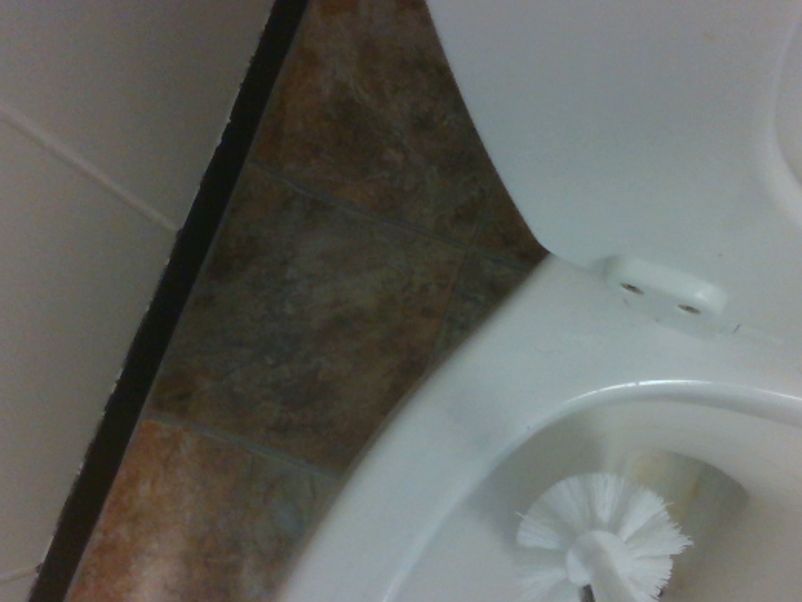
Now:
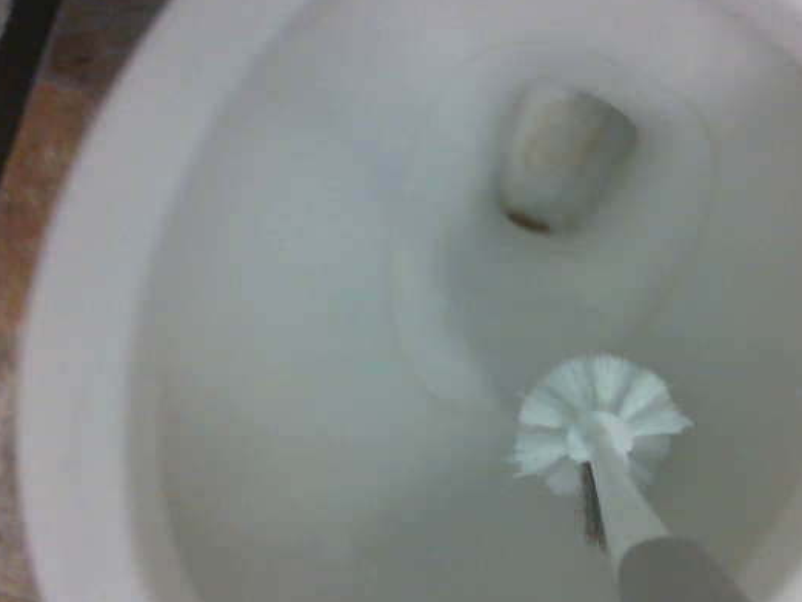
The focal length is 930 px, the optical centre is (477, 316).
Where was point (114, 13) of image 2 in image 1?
[211, 326]
